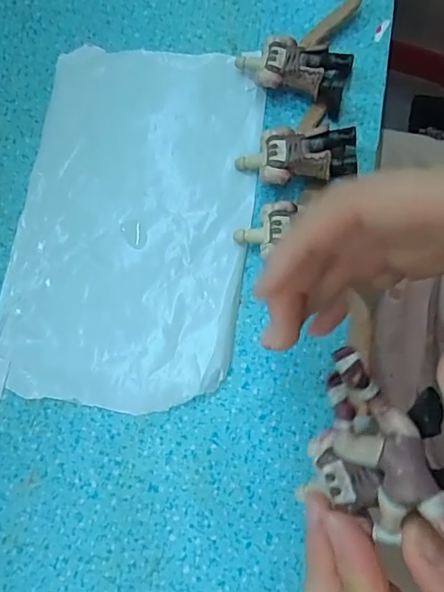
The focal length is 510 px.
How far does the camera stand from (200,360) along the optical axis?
0.795ft

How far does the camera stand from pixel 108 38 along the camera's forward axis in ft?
0.944

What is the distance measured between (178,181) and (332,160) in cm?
7.9

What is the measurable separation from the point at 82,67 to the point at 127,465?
214 mm

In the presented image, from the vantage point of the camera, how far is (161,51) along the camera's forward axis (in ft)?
0.940

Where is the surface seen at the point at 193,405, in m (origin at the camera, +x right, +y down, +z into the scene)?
(-0.014, 0.051, 0.241)

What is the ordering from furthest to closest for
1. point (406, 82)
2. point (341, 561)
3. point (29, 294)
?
point (406, 82) > point (29, 294) > point (341, 561)

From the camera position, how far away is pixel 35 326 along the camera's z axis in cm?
24.6

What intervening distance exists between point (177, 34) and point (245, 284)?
15.3 cm

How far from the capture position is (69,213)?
26.2 cm

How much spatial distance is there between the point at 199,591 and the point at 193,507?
3.3cm

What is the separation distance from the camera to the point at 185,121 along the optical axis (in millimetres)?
275

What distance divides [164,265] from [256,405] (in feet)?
0.268

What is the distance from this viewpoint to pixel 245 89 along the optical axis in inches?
11.09

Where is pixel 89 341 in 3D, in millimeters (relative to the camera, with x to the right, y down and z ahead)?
(-65, 22, 246)

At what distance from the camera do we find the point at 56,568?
0.733 ft

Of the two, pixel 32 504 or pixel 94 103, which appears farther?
pixel 94 103

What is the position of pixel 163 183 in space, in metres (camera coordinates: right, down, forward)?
(-0.031, -0.059, 0.266)

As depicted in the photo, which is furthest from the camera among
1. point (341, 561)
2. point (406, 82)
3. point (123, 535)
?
point (406, 82)

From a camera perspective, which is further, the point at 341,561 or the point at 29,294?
the point at 29,294

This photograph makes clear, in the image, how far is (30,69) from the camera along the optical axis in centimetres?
28.3

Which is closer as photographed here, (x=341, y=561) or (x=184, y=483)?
(x=341, y=561)

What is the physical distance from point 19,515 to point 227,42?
0.267m
